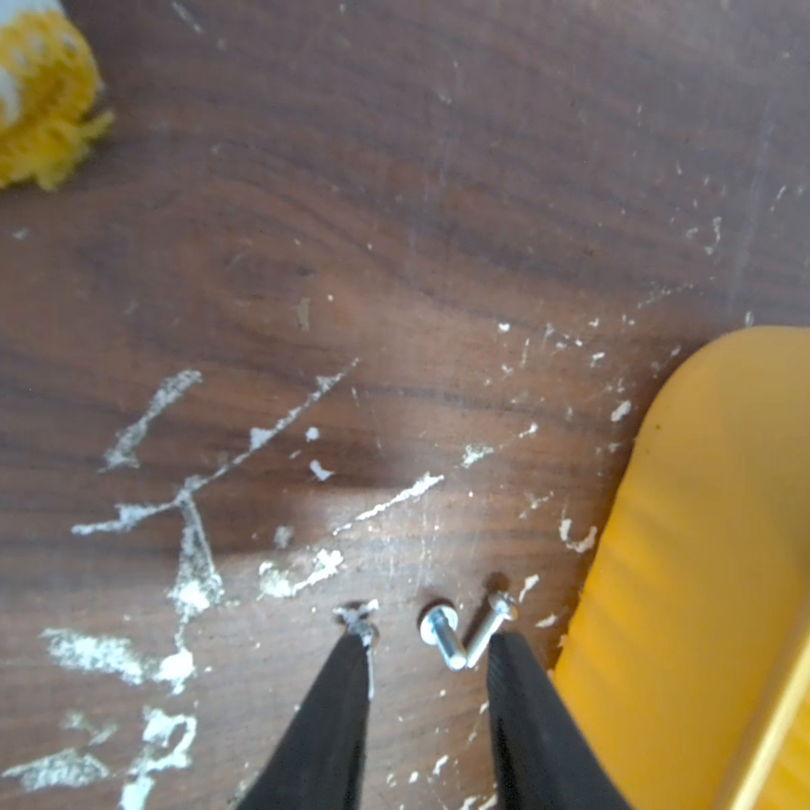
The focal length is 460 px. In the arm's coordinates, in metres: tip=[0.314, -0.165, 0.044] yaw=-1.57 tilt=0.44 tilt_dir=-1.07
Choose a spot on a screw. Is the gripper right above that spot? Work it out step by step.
Screw: at (438, 622)
Where the gripper would land: (377, 568)
Error right in the image ≈ 0.017 m
Error up in the image ≈ -0.020 m
Image right, in the arm's axes = (cos(yaw), sin(yaw)) = (cos(-1.57), sin(-1.57)) = (0.001, -1.000)
Image up, in the arm's axes = (-sin(yaw), cos(yaw)) = (1.000, 0.001)
Move = error right × image right + error up × image up = 0.017 × (0.001, -1.000) + (-0.020) × (1.000, 0.001) = (-0.020, -0.017) m
Goal = tip + move = (0.314, -0.165) + (-0.020, -0.017) = (0.294, -0.182) m
Length of the move = √((-0.020)² + (-0.017)²) = 0.026 m
Lined up (within 0.02 m)? 0.026 ≥ 0.02, so no
